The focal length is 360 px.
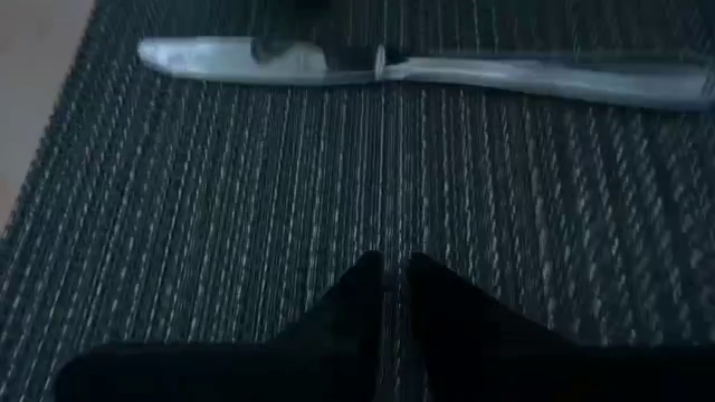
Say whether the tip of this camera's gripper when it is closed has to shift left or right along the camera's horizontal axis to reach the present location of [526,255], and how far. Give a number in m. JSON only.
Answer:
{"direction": "right", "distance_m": 0.040}

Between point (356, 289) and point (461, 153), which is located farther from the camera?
point (461, 153)

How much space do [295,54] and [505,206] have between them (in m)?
0.096

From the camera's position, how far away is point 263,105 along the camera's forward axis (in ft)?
0.452

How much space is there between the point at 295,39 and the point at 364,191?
2.83 inches

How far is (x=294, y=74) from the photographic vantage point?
0.137 metres

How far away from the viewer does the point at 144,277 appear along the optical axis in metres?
0.121

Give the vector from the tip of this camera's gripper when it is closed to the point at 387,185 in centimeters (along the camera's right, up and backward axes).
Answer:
(-0.1, 2.5, -1.1)

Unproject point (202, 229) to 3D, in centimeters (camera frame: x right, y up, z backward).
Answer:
(-5.4, -0.8, -12.5)

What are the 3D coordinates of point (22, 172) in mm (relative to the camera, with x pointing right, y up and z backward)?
(-133, 13, -141)

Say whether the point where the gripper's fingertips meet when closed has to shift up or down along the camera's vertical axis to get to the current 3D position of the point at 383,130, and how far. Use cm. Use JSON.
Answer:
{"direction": "up", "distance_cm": 4.5}

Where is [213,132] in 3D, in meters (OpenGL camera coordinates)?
(-0.056, 0.028, -0.137)

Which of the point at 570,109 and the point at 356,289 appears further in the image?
the point at 570,109

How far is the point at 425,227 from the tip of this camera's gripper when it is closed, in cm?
1.7

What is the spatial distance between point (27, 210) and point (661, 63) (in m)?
0.235

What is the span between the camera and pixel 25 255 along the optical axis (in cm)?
12.9

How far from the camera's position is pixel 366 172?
123 mm

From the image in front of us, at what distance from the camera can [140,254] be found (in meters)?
0.125

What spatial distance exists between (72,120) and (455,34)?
15.9cm

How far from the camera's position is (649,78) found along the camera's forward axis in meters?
0.120

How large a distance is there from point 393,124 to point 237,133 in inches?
2.29

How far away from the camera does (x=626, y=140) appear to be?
11.8 cm

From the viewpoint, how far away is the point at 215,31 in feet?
0.502

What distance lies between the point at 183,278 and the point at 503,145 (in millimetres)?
115
